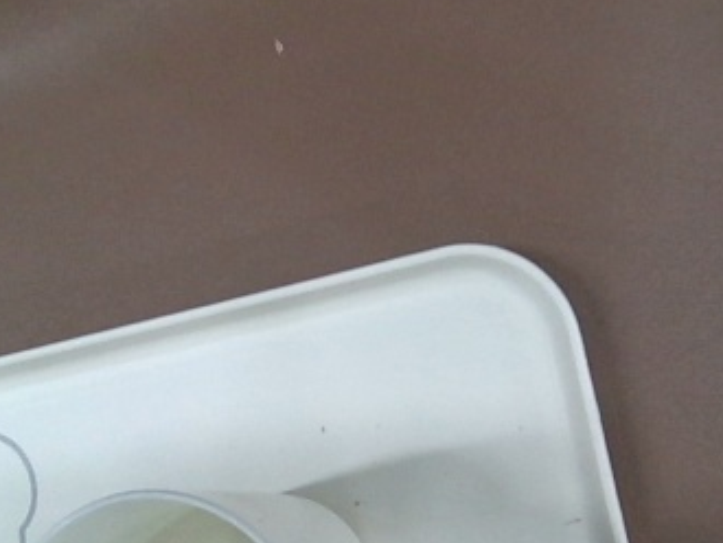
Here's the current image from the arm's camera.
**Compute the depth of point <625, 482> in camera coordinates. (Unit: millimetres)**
The camera is 238 millimetres from point <625, 482>.

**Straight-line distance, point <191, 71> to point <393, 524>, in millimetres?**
~163 millimetres

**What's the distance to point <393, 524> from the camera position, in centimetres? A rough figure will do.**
Somewhere near 25 centimetres.

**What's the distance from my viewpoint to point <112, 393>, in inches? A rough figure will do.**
It's roughly 11 inches from the lens.

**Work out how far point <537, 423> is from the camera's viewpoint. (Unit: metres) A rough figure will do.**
I'd say 0.24 metres.

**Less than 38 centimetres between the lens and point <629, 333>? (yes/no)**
Yes

